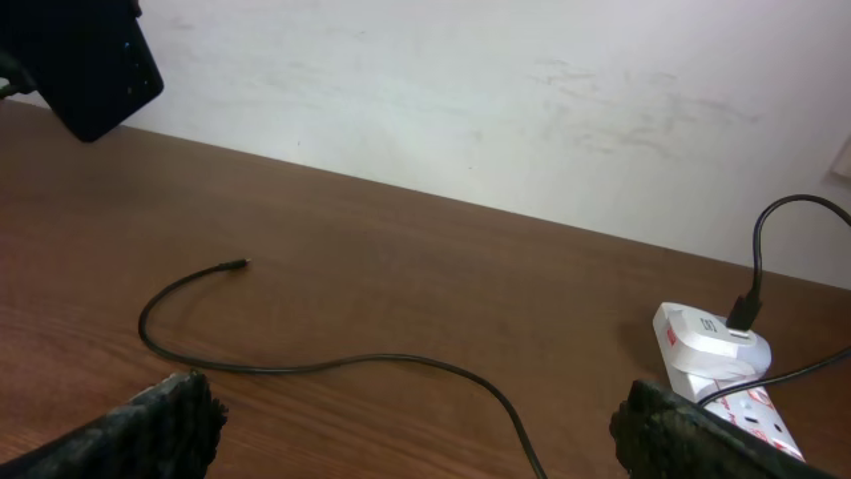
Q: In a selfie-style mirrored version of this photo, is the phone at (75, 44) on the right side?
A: yes
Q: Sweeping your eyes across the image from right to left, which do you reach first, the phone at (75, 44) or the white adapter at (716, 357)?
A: the white adapter
